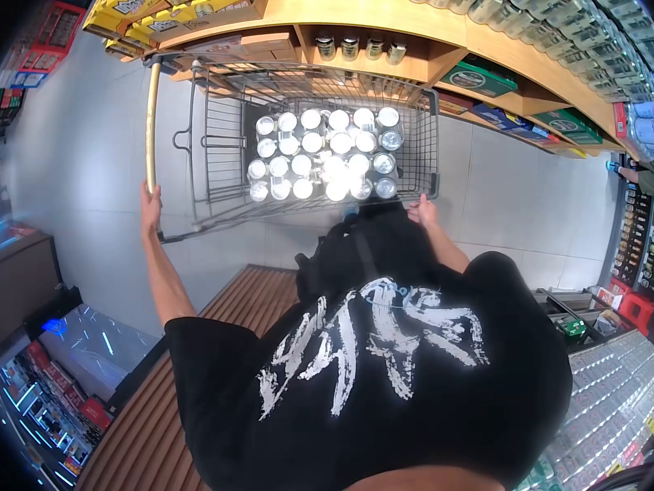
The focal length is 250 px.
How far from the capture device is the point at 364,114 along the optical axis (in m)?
0.583

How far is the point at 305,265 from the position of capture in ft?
1.966

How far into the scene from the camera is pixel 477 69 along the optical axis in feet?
1.998

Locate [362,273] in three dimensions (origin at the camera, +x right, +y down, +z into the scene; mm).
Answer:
(68, 55, 481)

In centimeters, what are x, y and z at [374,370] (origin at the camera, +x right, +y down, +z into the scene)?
(4.8, 13.0, 23.4)

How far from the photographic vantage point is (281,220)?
1.317 m

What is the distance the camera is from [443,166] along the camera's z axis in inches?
49.33

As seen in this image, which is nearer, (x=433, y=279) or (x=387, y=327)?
(x=387, y=327)

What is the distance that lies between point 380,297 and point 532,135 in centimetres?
137.6

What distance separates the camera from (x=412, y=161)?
869mm

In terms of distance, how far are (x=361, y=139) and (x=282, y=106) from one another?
42.6 cm

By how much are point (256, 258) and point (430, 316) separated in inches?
50.43

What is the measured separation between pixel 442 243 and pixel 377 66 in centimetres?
74.2

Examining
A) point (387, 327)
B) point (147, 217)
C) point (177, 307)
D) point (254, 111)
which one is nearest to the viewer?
point (387, 327)

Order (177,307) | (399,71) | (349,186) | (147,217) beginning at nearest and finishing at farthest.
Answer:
(177,307), (147,217), (349,186), (399,71)

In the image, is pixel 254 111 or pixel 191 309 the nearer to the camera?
pixel 191 309

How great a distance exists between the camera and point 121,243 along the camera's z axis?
55.08 inches

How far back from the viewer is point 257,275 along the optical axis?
1.315 metres

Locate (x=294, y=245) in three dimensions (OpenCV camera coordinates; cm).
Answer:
(-18.2, 0.1, 141.3)

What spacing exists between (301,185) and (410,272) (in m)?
0.376

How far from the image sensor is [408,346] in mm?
275

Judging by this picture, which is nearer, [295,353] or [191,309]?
[295,353]

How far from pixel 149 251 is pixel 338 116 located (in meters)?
0.558
